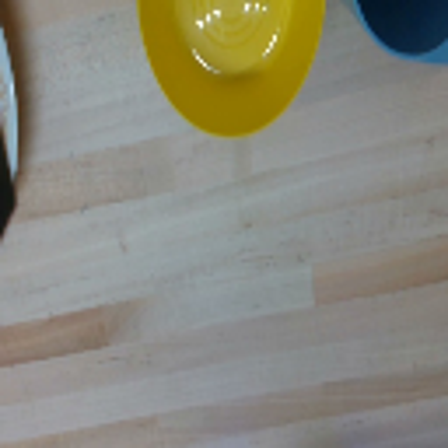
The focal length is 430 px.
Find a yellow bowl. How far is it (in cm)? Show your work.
Position in the image: (229, 68)
Edge pixels: (155, 68), (309, 68)
Size in the image = 309 - 155 = 154 px
Actual size ≈ 10.4 cm
Depth = focal length · actual size / size in the image = 430 · 10.4 / 154 = 29.0 cm
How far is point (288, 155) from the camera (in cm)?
34.7
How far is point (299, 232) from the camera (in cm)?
37.0
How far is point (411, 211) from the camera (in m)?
0.366
